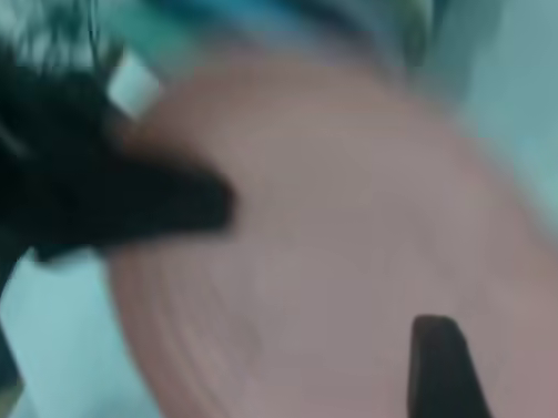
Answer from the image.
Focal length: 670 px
Q1. Distance of the spot at (453, 90) relative to the spot at (436, 406), in cm? Number only.
A1. 36.4

Q2. How much extra distance from the camera does the spot at (87, 376) have compared with the spot at (472, 89), in cm? Number only.
A2. 24.3

Q3. How far off is the spot at (540, 191) from whoever took this picture, in cm? Number only.
A3. 36.3

Q4. If you stretched a string from the spot at (472, 89) straight to the spot at (474, 12), how long would it be, in cm? Number only.
A4. 5.8

Q5. Give the depth of the spot at (474, 12) relative to the camera. (Unit: cm) Number only.
A5. 43.8

Q6. Of the two, the spot at (436, 406) and the spot at (453, 90), which is closest to the camera?
A6. spot at (436, 406)

Q7. distance from camera to the spot at (466, 379), in cm? Number only.
A7. 10.0

